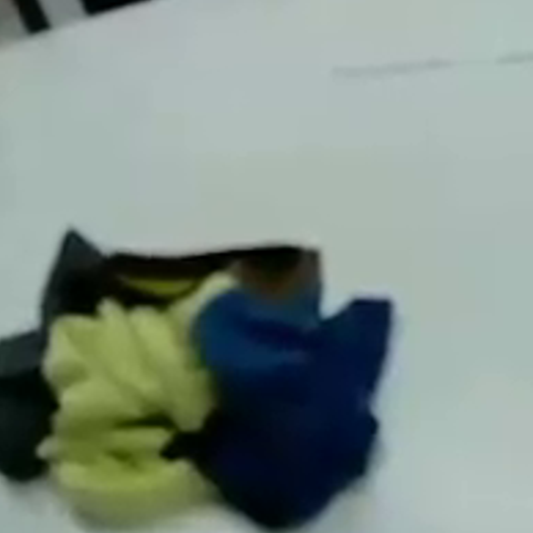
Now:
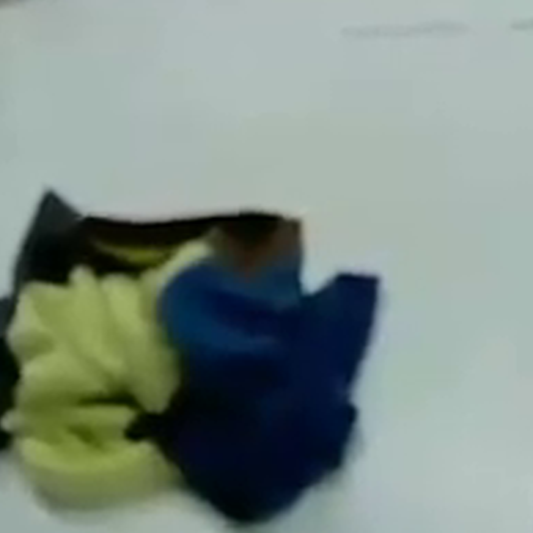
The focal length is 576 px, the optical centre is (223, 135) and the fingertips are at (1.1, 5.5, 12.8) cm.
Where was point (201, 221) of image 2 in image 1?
[221, 254]
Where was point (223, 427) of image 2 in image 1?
[255, 443]
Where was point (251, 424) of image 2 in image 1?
[280, 439]
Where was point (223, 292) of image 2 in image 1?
[252, 319]
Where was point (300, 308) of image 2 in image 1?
[321, 331]
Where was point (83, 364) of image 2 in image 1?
[119, 389]
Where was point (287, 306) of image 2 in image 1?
[310, 330]
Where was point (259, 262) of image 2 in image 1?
[284, 290]
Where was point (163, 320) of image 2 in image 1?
[196, 346]
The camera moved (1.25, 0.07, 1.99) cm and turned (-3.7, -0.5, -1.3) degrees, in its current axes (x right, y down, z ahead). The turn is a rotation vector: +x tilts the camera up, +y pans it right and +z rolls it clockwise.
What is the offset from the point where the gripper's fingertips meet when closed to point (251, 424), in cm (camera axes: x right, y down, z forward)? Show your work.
Same point in image 1: (280, 439)
Lens distortion: too large to triangulate
Estimated depth: about 18.4 cm
Right of the camera: about 1.0 cm
Down from the camera: about 10.1 cm
From the fingertips = (right, down, depth) - fingertips = (1.0, 10.1, 18.4) - (1.1, 5.5, 12.8) = (-0.1, 4.6, 5.6) cm
Would closing now pinch that exact spot? no
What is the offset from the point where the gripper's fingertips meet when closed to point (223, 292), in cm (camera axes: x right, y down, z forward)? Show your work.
Same point in image 1: (252, 319)
Lens distortion: small
With the camera's turn undone = (252, 319) rotated by (3.7, 0.5, 1.3) degrees = (253, 280)
Disparity in x = 253 - 223 = 30 px
Pixels from centre = 253 - 223 = 30 px
Depth = (focal length * move right - pixels from centre * move ahead) / disparity = (576 * 1.25 - 30 * 1.99) / 30 = (720 - 59.7) / 30 = 660.3 / 30 = 22.0 cm
Right of the camera: about 0.0 cm
Down from the camera: about 6.2 cm
From the fingertips = (right, down, depth) - fingertips = (0.0, 6.2, 22.0) - (1.1, 5.5, 12.8) = (-1.1, 0.7, 9.2) cm
Would closing now pinch that exact spot? no
